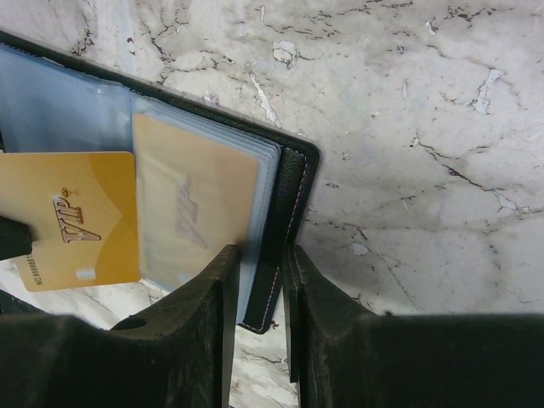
From the viewpoint of this photo, the surface at <229, 192> is 5.5 in away.
Looking at the surface at <313, 329> and the surface at <494, 222>, the one further back is the surface at <494, 222>.
From the viewpoint of this photo, the surface at <3, 138> is 7.0 in away.
